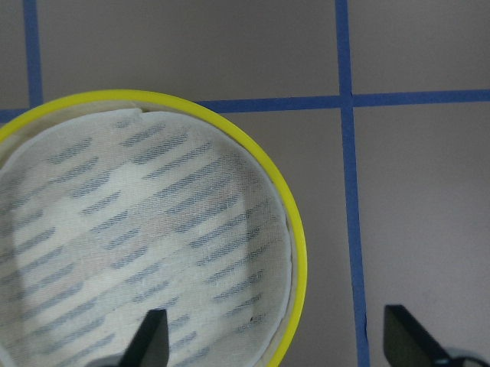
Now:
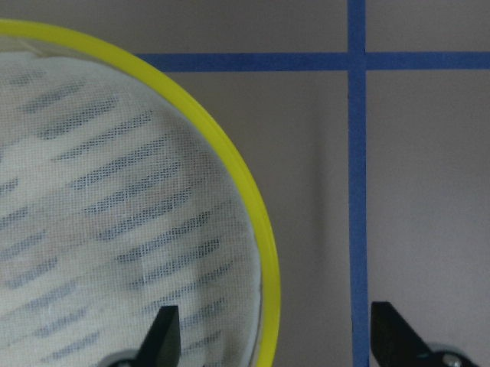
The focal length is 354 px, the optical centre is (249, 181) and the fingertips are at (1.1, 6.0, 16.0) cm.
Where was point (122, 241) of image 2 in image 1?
[193, 232]
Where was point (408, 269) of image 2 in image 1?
[390, 247]
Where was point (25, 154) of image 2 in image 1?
[125, 175]
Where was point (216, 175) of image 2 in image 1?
[257, 184]
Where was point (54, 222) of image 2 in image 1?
[146, 220]
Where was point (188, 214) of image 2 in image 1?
[238, 211]
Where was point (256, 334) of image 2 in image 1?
[290, 291]
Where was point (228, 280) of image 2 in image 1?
[267, 256]
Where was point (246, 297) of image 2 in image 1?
[279, 267]
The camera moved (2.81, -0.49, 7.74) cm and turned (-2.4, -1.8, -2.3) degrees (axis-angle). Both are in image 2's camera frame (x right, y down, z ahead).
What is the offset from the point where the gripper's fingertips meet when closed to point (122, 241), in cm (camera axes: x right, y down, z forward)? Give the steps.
Match in image 1: (193, 232)
Lens distortion: small
Without the rotation = (193, 232) rotated by (2.4, 1.8, 2.3) degrees = (203, 215)
Shift in x = 203 - 122 = 81 px
Pixels from centre = 203 - 249 = -46 px
Depth = (focal length · move right - pixels from centre · move ahead) / shift = (354 · 2.81 - (-46) · 7.74) / 81 = (994.74 - (-356.04)) / 81 = 1350.78 / 81 = 16.7 cm
Right of the camera = (x - centre x) · depth / focal length = (122 - 249) · 16.7 / 354 = -6.0 cm
Down from the camera = (y - centre y) · depth / focal length = (241 - 181) · 16.7 / 354 = 2.8 cm
Offset = (right, down, depth) - fingertips = (-6.0, 2.8, 16.7) - (1.1, 6.0, 16.0) = (-7.1, -3.2, 0.7) cm
Between the fingers? no
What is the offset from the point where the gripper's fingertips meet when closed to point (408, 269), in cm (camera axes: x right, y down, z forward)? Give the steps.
Match in image 1: (390, 247)
Lens distortion: small
Without the rotation = (390, 247) rotated by (2.4, 1.8, 2.3) degrees = (399, 238)
Shift in y = 238 - 269 = -31 px
Pixels from centre = 238 - 181 = 57 px
Depth = (focal length · move down - pixels from centre · move ahead) / shift = (354 · (-0.49) - 57 · 7.74) / (-31) = (-173.46 - 441.18) / (-31) = -614.64 / (-31) = 19.8 cm
Right of the camera = (x - centre x) · depth / focal length = (408 - 249) · 19.8 / 354 = 8.9 cm
Down from the camera = (y - centre y) · depth / focal length = (269 - 181) · 19.8 / 354 = 4.9 cm
Offset = (right, down, depth) - fingertips = (8.9, 4.9, 19.8) - (1.1, 6.0, 16.0) = (7.8, -1.1, 3.8) cm
Between the fingers? no
